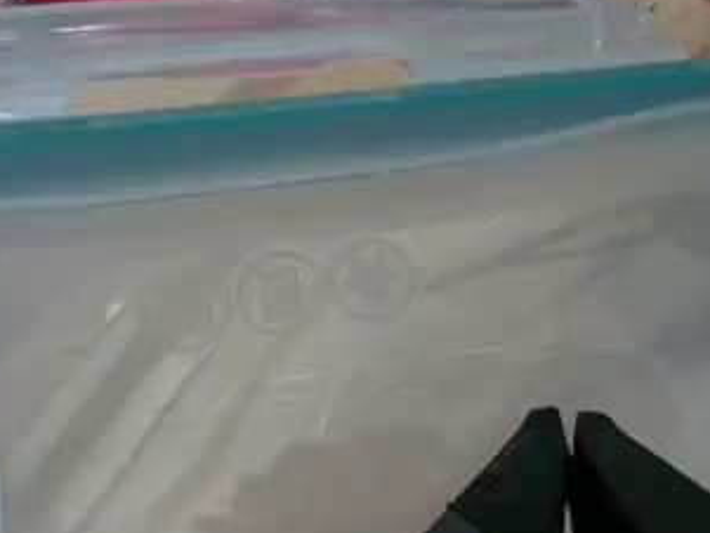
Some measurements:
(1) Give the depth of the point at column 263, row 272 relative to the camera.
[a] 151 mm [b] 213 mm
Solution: [a]
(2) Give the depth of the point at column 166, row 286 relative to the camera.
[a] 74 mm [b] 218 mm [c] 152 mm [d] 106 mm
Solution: [c]
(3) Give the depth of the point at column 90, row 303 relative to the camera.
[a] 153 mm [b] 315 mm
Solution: [a]
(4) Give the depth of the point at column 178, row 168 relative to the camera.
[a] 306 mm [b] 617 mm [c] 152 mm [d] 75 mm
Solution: [c]
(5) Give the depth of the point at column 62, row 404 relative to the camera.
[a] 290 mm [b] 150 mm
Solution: [b]
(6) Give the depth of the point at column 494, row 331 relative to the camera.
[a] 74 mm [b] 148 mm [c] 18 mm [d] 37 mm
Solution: [b]
